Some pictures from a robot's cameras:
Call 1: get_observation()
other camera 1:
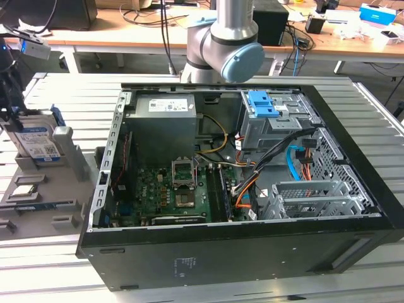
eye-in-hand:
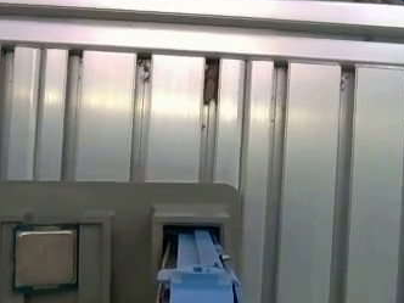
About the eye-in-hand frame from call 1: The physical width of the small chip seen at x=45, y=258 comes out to 3 centimeters.
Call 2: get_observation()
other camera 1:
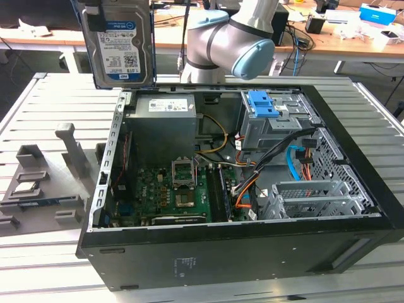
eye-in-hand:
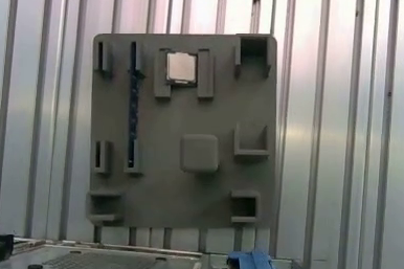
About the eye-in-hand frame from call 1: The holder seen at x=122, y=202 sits 27 centimeters from the camera.
